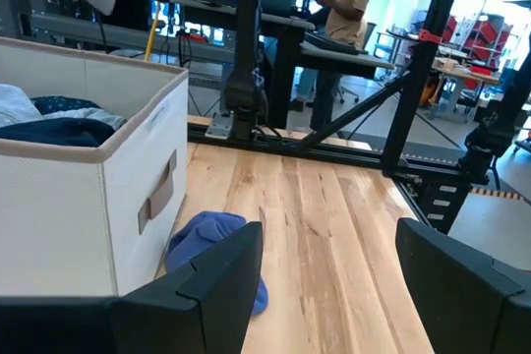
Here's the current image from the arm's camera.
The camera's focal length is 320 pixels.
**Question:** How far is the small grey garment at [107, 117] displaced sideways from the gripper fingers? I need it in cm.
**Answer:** left by 25.1 cm

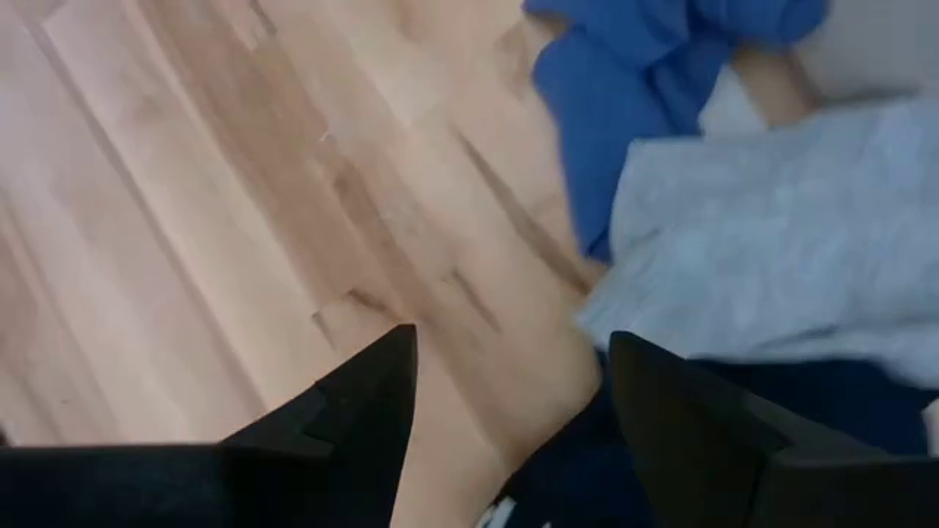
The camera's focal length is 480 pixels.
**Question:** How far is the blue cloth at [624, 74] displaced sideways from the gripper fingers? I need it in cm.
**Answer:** right by 4.8 cm

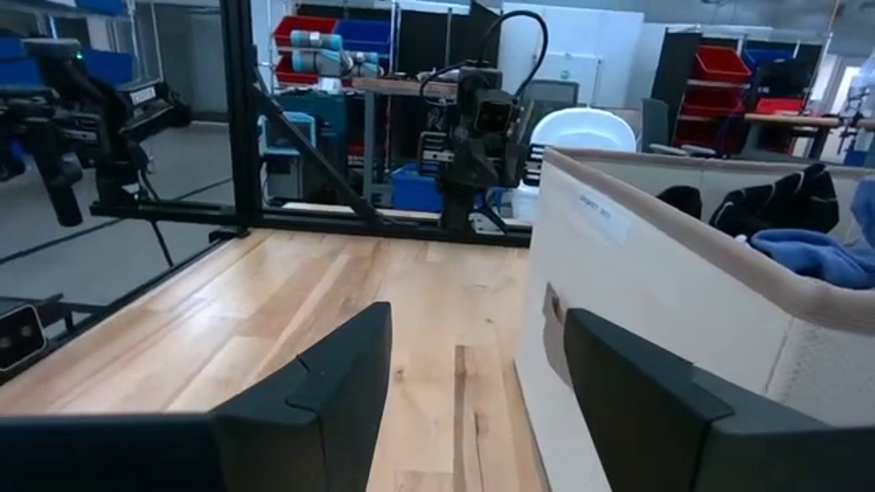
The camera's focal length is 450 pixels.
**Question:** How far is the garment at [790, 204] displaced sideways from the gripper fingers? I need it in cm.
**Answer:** right by 23.4 cm

